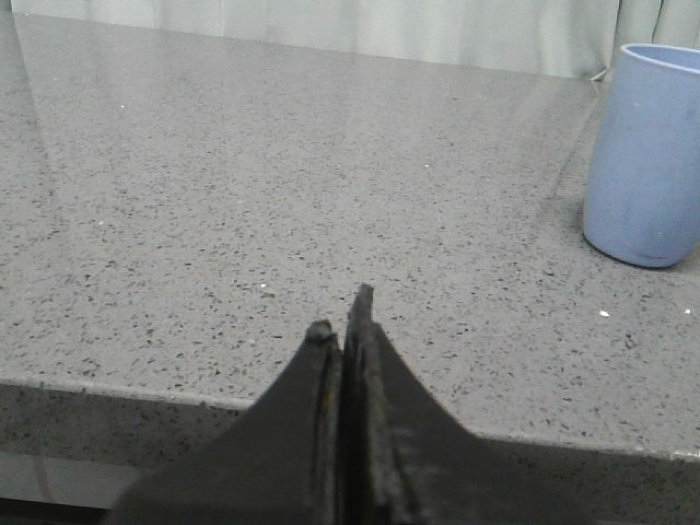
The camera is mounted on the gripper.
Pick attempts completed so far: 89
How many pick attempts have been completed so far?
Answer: 89 pick attempts
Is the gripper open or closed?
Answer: It looks closed.
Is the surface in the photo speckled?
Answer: Yes, it is.
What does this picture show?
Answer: A dark gripper points toward a speckled gray countertop with a light blue cup standing on the right side.
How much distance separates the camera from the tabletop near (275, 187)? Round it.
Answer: Maybe 13 inches.
